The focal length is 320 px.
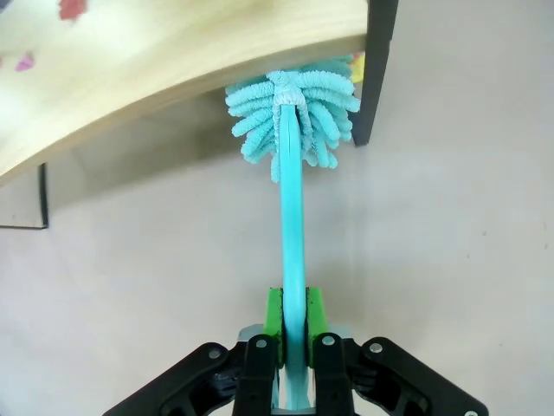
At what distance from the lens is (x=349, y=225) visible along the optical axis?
25.7 centimetres

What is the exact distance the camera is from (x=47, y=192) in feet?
1.252

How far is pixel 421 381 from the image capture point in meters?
0.077

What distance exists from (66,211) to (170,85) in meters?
0.336

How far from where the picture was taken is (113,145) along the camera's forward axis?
341 mm

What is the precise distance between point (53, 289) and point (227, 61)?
420 mm

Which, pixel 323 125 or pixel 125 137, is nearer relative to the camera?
pixel 323 125

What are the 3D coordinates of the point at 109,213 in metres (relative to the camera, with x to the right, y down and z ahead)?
(-0.185, -0.004, 0.337)

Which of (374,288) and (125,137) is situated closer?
(374,288)

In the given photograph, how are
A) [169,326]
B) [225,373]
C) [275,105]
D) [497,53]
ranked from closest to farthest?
[225,373], [275,105], [497,53], [169,326]

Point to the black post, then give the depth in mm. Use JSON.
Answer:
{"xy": [376, 70], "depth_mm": 132}

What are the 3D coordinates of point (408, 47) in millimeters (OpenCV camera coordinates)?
(129, -156, 243)

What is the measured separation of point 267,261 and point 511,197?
8.80 inches

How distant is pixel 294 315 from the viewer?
0.116 meters

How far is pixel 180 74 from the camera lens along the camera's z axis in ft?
0.402

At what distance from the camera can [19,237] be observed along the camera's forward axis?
0.406m

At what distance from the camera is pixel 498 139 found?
0.217m

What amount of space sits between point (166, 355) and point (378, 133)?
0.999 feet
